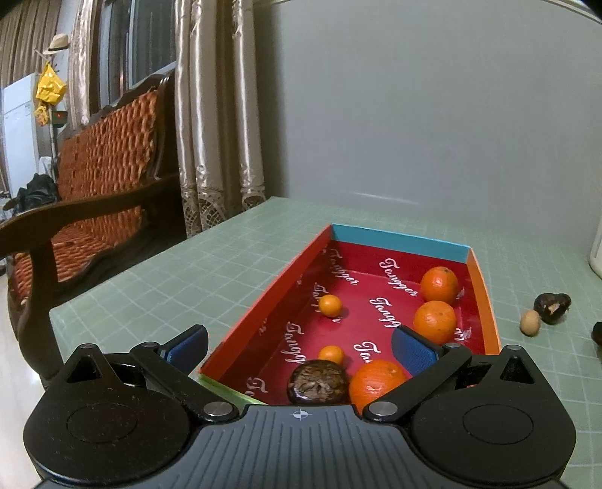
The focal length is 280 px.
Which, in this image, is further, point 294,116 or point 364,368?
point 294,116

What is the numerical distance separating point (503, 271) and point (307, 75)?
56.3 cm

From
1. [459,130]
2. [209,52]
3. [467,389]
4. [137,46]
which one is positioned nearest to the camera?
[467,389]

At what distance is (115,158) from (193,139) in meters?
0.463

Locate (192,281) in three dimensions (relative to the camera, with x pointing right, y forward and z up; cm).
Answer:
(-13.2, 32.7, -2.6)

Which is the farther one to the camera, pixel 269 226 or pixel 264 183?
pixel 264 183

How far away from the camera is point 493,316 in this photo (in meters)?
0.166

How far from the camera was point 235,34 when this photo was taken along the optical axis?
0.491m

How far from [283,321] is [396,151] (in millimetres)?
450

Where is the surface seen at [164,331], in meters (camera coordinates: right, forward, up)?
(-0.131, 0.244, -0.069)

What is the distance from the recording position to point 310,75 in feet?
1.791

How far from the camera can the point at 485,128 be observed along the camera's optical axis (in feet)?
1.328

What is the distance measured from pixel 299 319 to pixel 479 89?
519 mm

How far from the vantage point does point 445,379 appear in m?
0.070

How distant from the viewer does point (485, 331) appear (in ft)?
0.563

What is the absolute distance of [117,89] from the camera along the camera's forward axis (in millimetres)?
1266

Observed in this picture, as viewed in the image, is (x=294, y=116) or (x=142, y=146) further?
(x=142, y=146)

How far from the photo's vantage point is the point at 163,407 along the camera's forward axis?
0.184 feet

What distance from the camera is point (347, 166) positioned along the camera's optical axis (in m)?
0.596

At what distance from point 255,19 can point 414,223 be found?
2.158 ft

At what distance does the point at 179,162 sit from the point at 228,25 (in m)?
0.373

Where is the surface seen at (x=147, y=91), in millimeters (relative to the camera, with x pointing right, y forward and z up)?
(-494, 689, 543)

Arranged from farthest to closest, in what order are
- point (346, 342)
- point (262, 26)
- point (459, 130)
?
point (262, 26)
point (459, 130)
point (346, 342)
